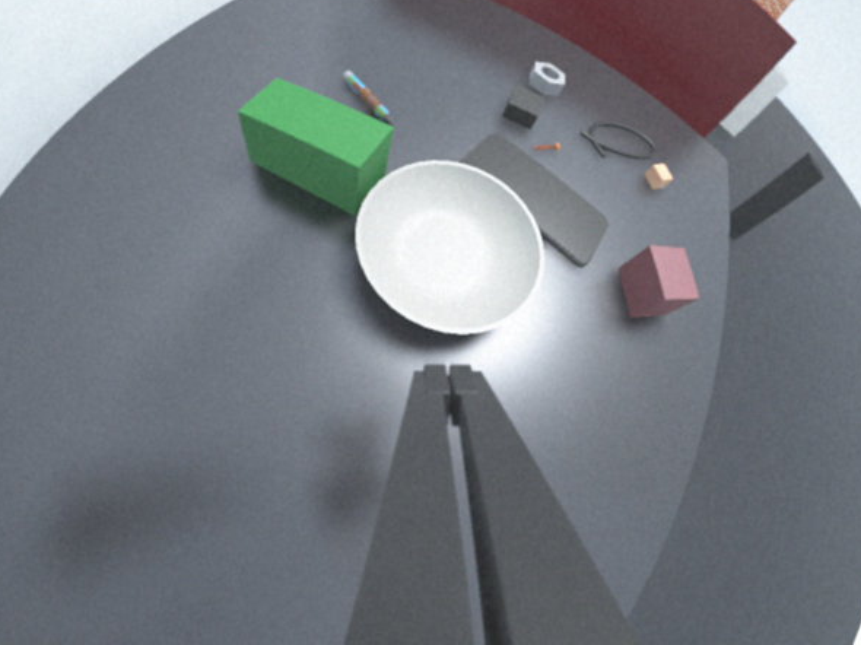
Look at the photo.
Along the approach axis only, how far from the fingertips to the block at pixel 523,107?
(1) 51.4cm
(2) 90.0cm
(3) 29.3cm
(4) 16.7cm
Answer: (3) 29.3cm
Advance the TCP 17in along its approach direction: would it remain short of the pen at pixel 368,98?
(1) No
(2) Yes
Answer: (1) No
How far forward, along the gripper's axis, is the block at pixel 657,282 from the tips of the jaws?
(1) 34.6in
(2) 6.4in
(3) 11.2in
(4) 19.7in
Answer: (2) 6.4in
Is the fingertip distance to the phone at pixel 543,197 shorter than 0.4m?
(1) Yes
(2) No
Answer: (1) Yes
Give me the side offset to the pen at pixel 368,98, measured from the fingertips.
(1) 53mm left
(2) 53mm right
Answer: (1) 53mm left
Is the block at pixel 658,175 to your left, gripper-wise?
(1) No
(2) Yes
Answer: (1) No
